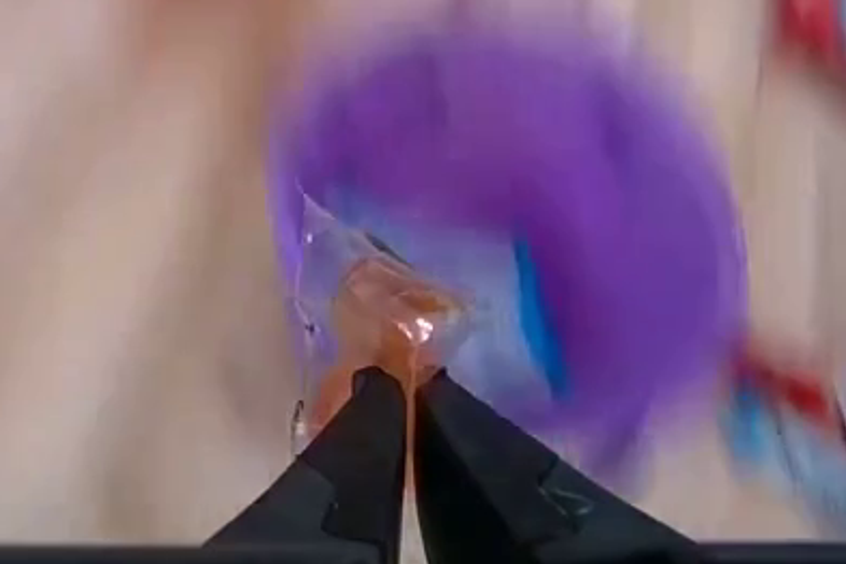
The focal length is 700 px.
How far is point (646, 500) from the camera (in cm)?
34.5
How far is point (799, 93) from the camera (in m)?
0.458
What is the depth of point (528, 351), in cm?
33.8
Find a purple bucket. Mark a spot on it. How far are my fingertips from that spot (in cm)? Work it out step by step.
Where the fingertips would meet: at (408, 399), depth ≈ 11.0 cm
Purple bucket: at (494, 128), depth ≈ 33.5 cm
Forward = object depth − fingertip depth = 33.5 − 11.0 = 22.5 cm
Right of the fingertips ≈ 6.2 cm
Down from the fingertips ≈ -9.1 cm
Total distance = √(forward² + right² + down²) = √(22.5² + 6.2² + (-9.1)²) = 25.0 cm
